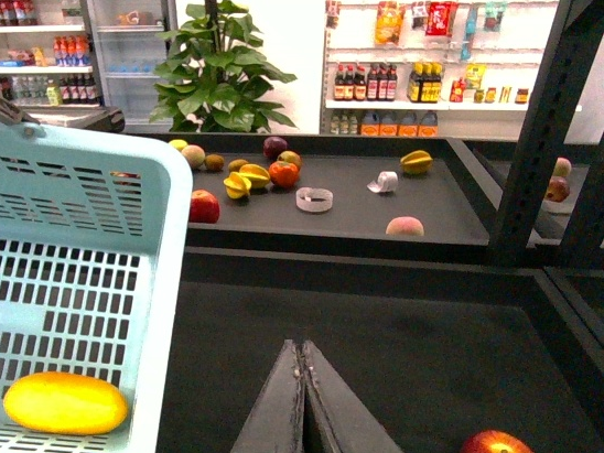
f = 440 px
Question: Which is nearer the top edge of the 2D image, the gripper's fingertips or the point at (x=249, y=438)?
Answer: The gripper's fingertips

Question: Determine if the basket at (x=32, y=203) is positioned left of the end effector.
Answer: Yes

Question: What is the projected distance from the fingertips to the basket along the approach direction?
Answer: 31.8 cm

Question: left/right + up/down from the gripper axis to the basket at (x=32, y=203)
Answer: Left: 22.4 cm, then down: 10.3 cm

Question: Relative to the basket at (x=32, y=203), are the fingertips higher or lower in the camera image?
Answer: Lower

